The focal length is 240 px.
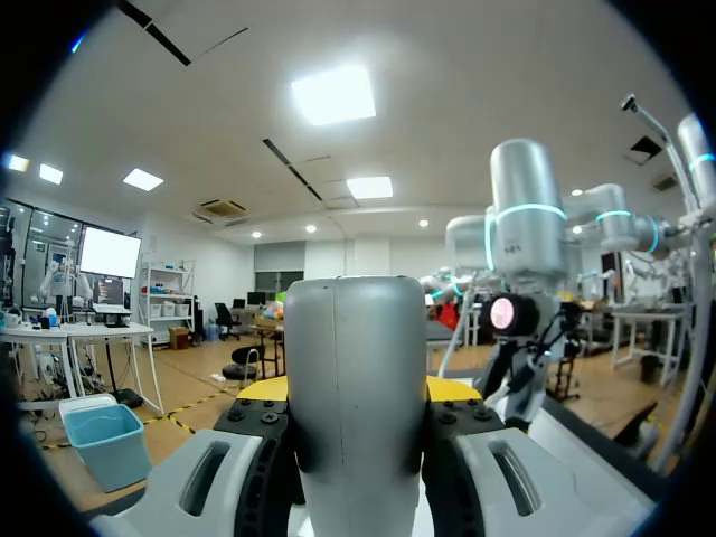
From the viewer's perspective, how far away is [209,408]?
1.54m

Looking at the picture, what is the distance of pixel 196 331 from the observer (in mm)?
3942

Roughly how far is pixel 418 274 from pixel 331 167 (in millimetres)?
3044

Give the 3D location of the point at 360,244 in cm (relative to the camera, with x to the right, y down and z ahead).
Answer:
(-6.2, -71.9, 526.3)

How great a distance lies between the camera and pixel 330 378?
68mm

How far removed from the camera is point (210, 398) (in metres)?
1.74

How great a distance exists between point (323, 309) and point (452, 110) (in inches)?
91.06

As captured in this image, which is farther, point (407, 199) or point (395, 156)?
point (407, 199)

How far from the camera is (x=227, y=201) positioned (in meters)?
3.37

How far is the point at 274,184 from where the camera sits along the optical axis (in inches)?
118.52

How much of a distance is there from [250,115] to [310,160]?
1.00 m

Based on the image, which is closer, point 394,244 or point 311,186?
point 311,186

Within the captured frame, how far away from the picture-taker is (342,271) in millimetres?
5269

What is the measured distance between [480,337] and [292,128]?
15.672 ft

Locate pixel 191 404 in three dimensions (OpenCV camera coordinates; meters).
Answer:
(-1.581, 1.178, 1.516)

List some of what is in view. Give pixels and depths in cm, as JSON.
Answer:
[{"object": "probe", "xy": [356, 370], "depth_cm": 6.8}]

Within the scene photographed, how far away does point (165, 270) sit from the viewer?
328.4cm

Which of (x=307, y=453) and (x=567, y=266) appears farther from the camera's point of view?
(x=567, y=266)
